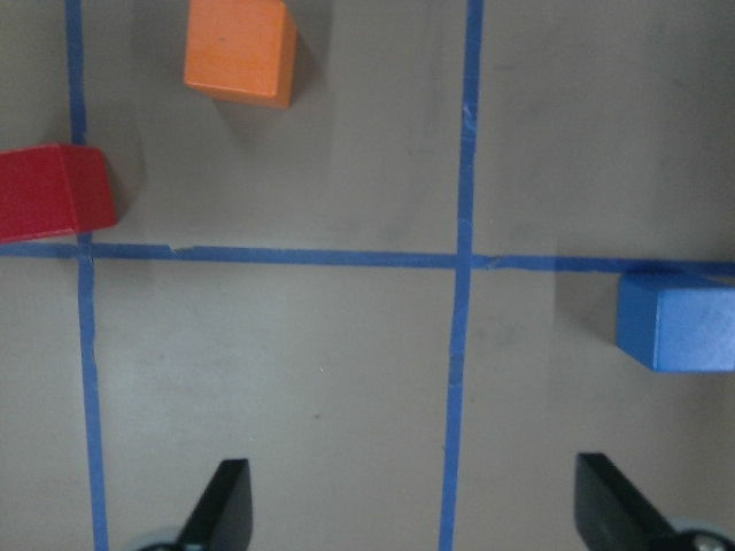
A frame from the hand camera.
Say whether the surface at (301, 193) is located less than 20 inches from the camera that shot this.
A) Yes
B) No
-> A)
Estimate the real-world distance between the surface at (301, 193) and the surface at (299, 260).
A) 1.7 inches
B) 3.0 inches
C) 0.9 inches
-> A)
Distance from camera to the surface at (450, 348): does it exceed 5.8 inches?
A) Yes
B) No
-> A)
